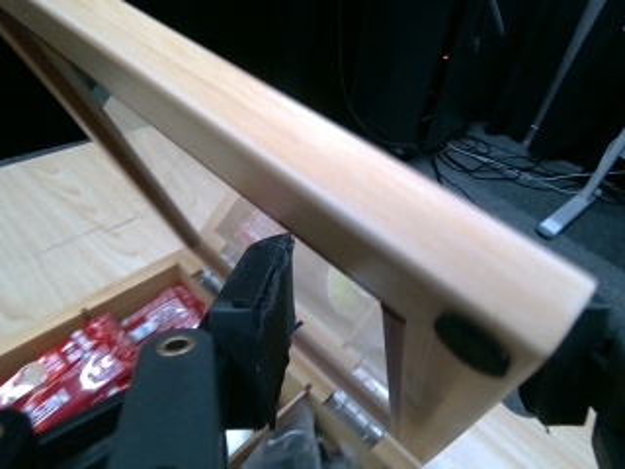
Question: Between the spot at pixel (383, 147) and the spot at pixel (504, 26), what's the distance in meters?
Answer: 0.67

Question: By what amount is the spot at pixel (559, 172) deeper than the spot at pixel (86, 354) in meters?
Answer: 1.57

Question: Which would the camera see as farther away: the spot at pixel (63, 387) or the spot at pixel (512, 81)?
Answer: spot at pixel (512, 81)

Question: the camera and the spot at pixel (383, 147) less than 4 meters apart?
Answer: yes

